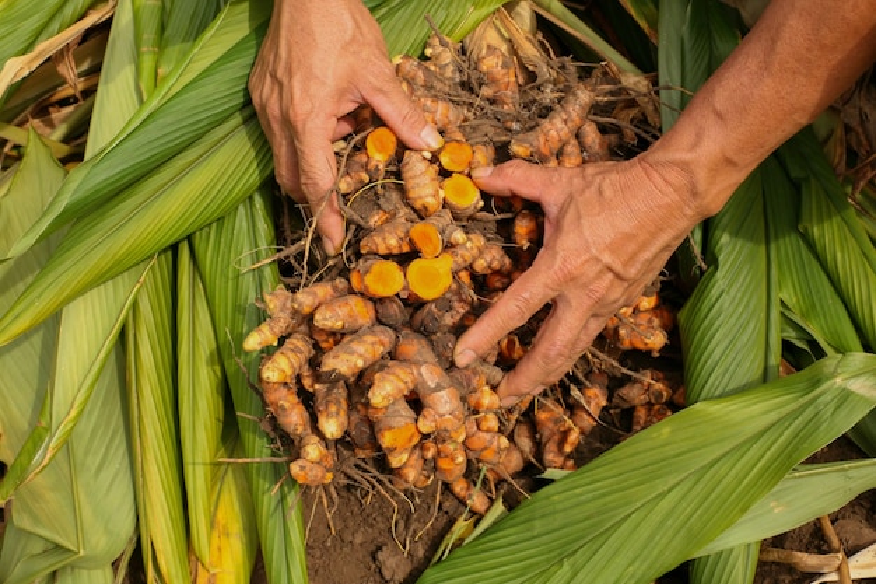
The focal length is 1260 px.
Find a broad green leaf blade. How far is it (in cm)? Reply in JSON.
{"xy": [199, 398], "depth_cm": 99.1}
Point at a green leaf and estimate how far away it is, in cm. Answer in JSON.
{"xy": [729, 304], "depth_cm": 98.0}
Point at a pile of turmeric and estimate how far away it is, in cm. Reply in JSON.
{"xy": [440, 283], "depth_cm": 89.0}
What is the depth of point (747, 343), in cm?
97.5
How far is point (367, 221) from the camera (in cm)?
92.8
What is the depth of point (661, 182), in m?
0.90
